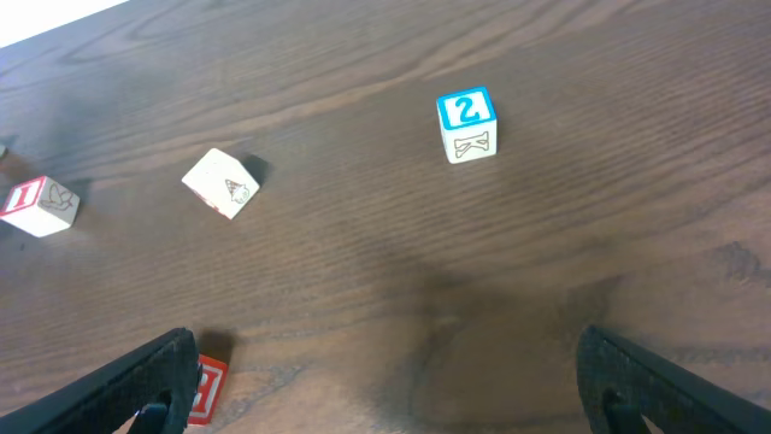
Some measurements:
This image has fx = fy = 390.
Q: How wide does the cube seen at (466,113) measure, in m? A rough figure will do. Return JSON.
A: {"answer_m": 0.03}
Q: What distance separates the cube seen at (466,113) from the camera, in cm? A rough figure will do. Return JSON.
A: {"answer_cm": 22}
